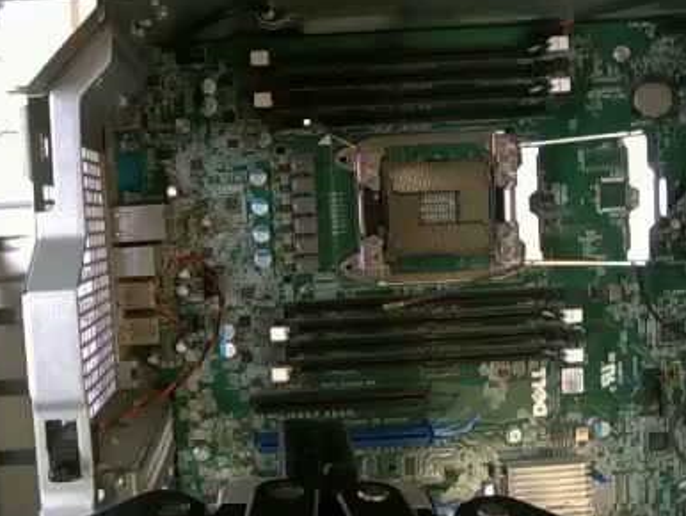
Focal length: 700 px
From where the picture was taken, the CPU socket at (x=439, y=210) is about 0.366 meters away.
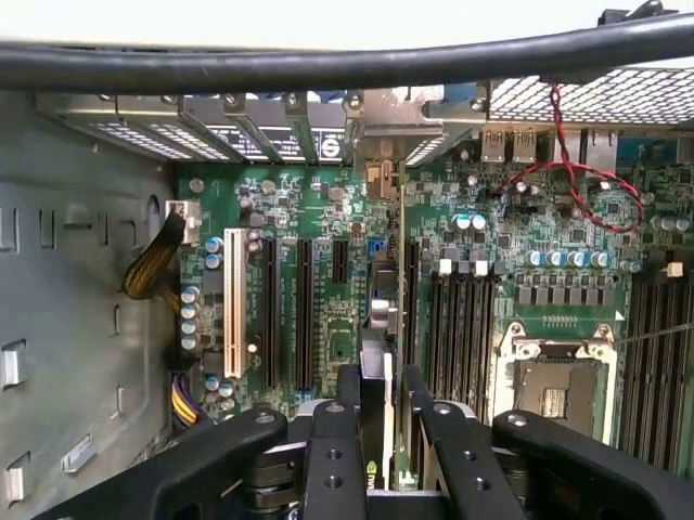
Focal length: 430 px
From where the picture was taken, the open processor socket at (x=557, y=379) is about 0.262 meters away.
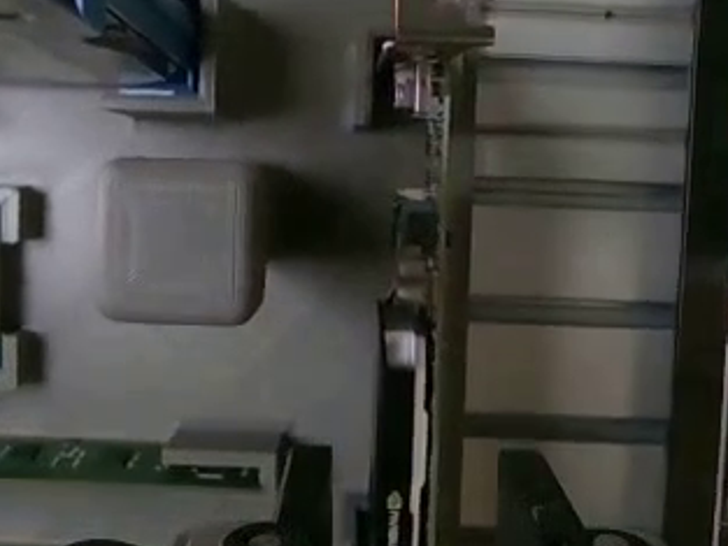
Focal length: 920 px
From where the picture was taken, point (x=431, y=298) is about 0.226 meters away.
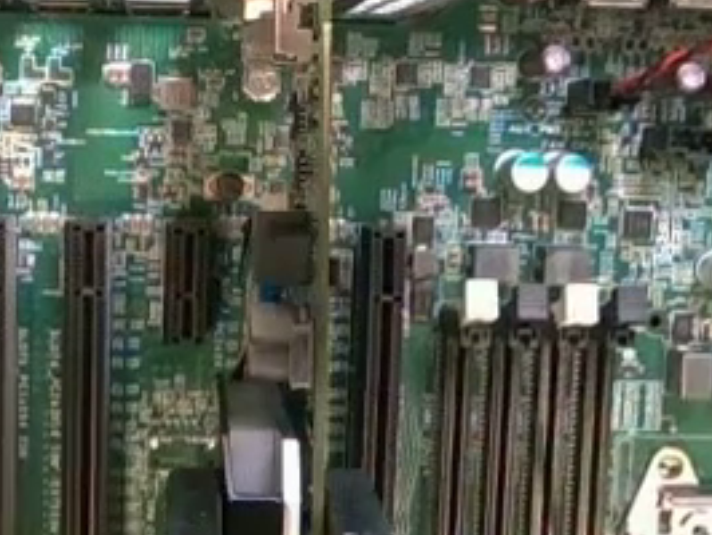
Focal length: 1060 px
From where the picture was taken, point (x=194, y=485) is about 0.143 meters away.
